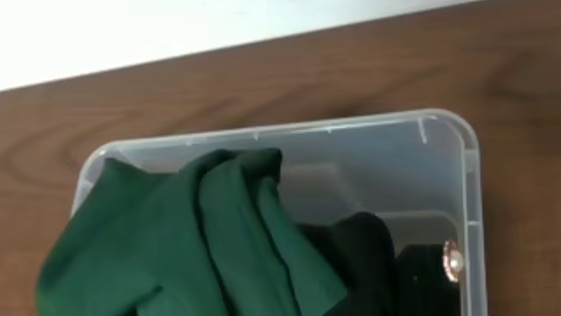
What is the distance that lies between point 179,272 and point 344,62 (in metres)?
0.300

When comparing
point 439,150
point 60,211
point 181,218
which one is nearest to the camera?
point 181,218

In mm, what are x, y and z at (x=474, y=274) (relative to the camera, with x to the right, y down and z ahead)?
(103, 62, 299)

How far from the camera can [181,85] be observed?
23.76 inches

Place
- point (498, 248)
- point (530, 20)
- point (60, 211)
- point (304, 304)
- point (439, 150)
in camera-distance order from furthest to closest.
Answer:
point (60, 211)
point (530, 20)
point (498, 248)
point (439, 150)
point (304, 304)

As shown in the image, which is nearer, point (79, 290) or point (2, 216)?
point (79, 290)

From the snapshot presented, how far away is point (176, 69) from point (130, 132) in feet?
0.274

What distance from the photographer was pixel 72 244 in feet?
1.213

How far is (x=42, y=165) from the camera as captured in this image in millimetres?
624

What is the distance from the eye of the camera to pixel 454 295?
0.312 meters

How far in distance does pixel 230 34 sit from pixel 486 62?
250mm

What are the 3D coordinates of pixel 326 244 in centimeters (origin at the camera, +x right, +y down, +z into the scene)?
(2.7, 5.0, 32.7)

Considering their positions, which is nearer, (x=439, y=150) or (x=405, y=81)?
(x=439, y=150)

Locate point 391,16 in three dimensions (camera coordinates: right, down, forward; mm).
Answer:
(107, -134, 547)

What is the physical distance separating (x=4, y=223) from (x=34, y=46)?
0.194 m

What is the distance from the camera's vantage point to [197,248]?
317 millimetres

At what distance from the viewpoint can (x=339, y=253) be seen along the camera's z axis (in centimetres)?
32.1

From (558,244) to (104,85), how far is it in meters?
0.486

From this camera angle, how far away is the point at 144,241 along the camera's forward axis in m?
0.338

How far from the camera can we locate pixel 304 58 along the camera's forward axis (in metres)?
0.563

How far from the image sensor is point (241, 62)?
58.9 cm

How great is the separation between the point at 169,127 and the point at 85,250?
241mm

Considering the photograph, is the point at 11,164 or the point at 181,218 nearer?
the point at 181,218
